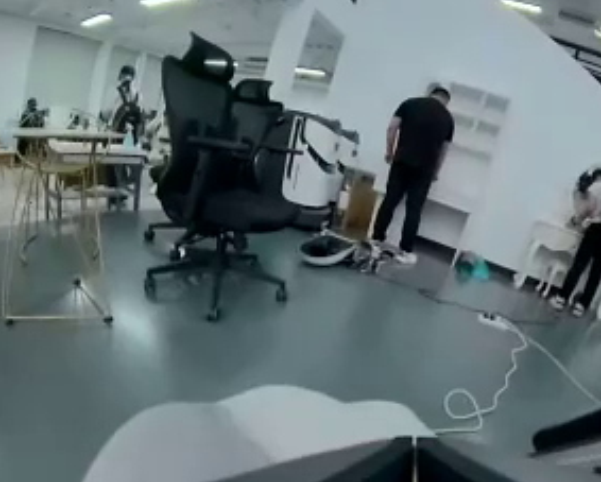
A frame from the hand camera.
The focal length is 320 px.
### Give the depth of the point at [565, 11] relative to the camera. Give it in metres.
4.720 m.

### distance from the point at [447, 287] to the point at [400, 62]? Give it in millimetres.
2757 mm.

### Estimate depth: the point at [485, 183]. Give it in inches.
118.4 in.

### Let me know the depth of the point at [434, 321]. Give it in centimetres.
164.1 cm.

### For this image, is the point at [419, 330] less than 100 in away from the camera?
Yes.

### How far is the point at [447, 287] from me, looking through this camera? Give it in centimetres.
222.8 cm.

